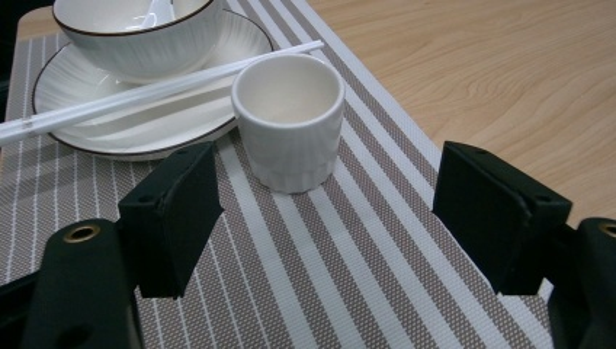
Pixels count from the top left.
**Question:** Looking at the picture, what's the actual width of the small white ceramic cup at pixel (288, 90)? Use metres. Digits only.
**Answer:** 0.056

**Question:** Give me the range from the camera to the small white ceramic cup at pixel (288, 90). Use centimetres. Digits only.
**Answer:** 21.1

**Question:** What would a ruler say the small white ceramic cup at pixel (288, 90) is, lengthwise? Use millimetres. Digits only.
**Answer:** 87

